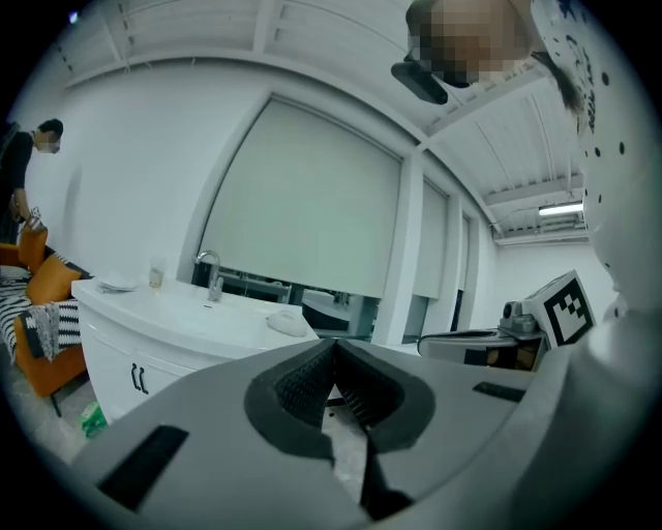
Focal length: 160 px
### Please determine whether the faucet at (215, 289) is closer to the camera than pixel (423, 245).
yes

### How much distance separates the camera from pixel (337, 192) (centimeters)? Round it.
124 centimeters

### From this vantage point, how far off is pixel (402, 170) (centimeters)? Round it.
154 centimeters

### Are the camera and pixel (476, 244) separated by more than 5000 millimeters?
no

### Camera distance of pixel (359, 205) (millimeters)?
1323 millimeters

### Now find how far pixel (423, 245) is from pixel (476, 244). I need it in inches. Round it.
57 inches

